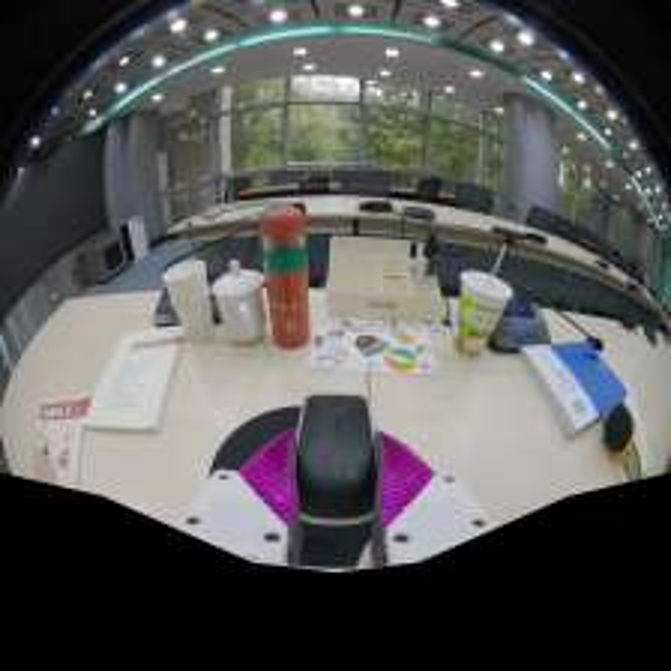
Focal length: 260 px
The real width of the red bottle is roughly 5.7 centimeters.
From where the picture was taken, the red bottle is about 32.8 centimeters away.
